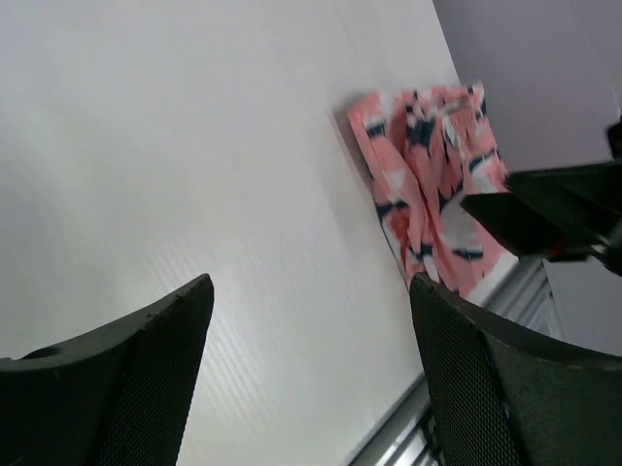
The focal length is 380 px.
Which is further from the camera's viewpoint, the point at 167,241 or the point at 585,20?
the point at 585,20

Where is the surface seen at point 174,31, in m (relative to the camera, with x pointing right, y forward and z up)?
(-0.106, 0.293, 0.157)

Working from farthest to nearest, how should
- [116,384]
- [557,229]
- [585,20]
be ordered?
1. [585,20]
2. [557,229]
3. [116,384]

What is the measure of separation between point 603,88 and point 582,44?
0.217ft

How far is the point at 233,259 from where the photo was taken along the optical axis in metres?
0.30

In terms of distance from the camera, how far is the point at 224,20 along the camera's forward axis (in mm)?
324

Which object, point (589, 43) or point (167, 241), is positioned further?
point (589, 43)

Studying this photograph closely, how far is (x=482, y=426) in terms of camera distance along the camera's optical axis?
0.282ft

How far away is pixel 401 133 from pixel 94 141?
0.31 meters

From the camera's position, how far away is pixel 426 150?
422 millimetres

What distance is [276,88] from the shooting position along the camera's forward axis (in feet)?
1.15

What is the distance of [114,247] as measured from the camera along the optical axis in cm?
24.5

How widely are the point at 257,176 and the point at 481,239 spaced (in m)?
0.31

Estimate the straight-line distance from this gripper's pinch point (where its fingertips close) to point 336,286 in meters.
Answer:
0.22

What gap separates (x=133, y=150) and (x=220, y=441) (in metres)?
0.22

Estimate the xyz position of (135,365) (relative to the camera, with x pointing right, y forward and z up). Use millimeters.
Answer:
(-40, 85, -30)

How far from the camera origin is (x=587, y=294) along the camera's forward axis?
63.4cm

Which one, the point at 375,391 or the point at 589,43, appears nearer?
the point at 375,391

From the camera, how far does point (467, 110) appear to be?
1.650ft

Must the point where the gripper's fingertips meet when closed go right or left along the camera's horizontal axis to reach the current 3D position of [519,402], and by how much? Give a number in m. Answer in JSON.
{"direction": "right", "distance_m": 0.041}

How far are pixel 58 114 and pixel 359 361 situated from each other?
1.039 feet

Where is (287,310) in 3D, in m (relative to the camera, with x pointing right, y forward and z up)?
(-0.021, 0.326, -0.066)

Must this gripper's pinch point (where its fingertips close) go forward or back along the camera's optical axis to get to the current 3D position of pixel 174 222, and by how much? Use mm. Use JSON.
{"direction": "forward", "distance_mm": 122}

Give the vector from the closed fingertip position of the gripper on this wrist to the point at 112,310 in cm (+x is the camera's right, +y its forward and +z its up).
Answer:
(-12.5, 9.0, -3.1)

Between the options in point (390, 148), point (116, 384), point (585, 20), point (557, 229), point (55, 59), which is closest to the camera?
point (116, 384)

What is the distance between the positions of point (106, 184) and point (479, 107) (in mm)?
493

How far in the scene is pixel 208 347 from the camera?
0.28m
